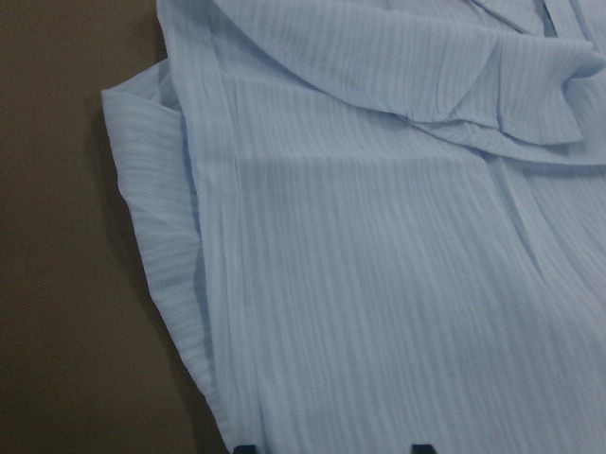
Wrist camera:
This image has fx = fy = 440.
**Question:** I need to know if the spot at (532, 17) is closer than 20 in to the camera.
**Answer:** yes

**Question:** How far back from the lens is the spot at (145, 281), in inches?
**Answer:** about 7.2 in

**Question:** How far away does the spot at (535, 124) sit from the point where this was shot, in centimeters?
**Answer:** about 25.4 cm

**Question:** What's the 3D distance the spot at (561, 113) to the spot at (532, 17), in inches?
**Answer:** about 3.0 in

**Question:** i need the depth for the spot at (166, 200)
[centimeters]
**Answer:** about 19.4 cm

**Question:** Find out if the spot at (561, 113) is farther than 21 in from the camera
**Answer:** no

